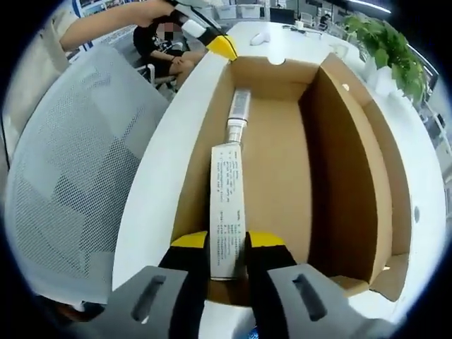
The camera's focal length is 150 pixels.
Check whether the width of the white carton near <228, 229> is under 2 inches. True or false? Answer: True
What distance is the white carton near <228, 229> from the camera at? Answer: The camera sees the white carton near <228, 229> at a depth of 4.1 inches.
